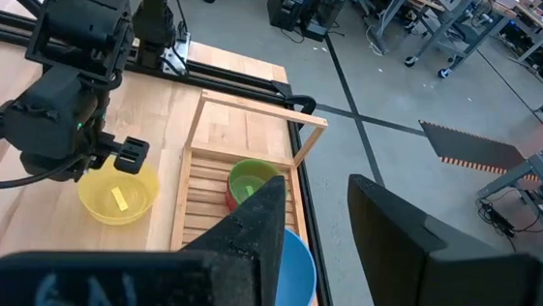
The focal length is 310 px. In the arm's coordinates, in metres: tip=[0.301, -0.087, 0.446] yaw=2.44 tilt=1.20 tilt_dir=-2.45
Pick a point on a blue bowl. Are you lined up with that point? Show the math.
Blue bowl: at (297, 267)
Going straight down, the gripper lands: below the picture
Offset right in the picture ≈ 0.152 m
Offset up in the picture ≈ 0.125 m
Picture right, in the arm's axes = (cos(yaw), sin(yaw)) = (cos(2.44), sin(2.44)) = (-0.764, 0.645)
Picture up, in the arm's axes = (-sin(yaw), cos(yaw)) = (-0.645, -0.764)
Move = offset right × picture right + offset up × picture up = 0.152 × (-0.764, 0.645) + 0.125 × (-0.645, -0.764) = (-0.197, 0.003) m
New position = tip + move = (0.301, -0.087) + (-0.197, 0.003) = (0.104, -0.084) m
Distance to move = √((-0.197)² + 0.003²) = 0.197 m
Lined up (within 0.02 m)? 0.197 ≥ 0.02, so no
